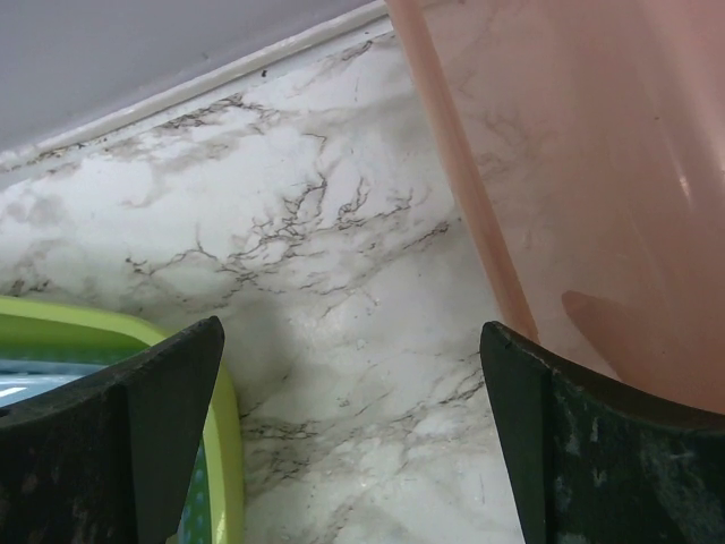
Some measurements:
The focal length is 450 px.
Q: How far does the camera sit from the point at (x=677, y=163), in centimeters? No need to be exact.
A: 24
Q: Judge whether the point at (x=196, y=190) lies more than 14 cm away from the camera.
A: Yes
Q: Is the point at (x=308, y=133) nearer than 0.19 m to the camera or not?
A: No
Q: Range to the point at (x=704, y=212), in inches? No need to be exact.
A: 9
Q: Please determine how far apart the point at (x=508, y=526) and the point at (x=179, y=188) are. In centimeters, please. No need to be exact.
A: 31
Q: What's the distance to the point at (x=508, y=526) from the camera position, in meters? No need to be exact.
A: 0.28
